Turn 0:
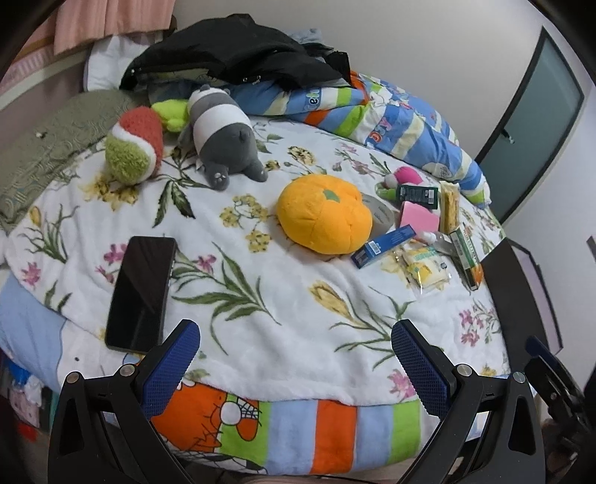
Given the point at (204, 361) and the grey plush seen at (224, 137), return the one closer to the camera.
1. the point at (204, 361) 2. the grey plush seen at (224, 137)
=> 1
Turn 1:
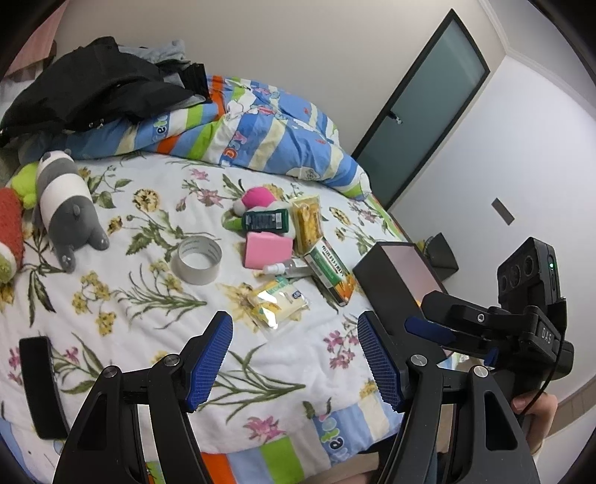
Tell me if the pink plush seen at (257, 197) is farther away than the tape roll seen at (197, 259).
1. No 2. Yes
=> 2
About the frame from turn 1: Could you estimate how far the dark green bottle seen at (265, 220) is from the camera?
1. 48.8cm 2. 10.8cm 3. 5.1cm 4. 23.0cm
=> 1
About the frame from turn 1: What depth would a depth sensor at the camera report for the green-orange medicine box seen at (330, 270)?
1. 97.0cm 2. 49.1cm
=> 2
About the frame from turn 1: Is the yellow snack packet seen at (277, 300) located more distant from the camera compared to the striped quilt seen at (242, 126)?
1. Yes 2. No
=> 2
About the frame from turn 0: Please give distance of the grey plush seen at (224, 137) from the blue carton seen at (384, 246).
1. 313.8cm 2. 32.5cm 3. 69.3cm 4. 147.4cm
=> 2
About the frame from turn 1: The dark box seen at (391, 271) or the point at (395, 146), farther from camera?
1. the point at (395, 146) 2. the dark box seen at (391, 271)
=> 1
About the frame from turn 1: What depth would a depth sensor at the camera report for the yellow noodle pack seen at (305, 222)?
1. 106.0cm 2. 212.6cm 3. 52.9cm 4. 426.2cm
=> 3
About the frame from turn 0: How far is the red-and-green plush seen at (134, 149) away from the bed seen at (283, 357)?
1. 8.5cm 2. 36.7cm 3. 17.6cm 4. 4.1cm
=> 2
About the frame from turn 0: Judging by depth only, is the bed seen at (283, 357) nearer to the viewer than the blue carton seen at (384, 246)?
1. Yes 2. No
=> 1
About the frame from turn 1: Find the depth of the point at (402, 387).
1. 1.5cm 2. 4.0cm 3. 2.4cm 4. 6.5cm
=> 4
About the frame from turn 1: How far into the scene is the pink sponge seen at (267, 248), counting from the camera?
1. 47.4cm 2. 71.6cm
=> 1
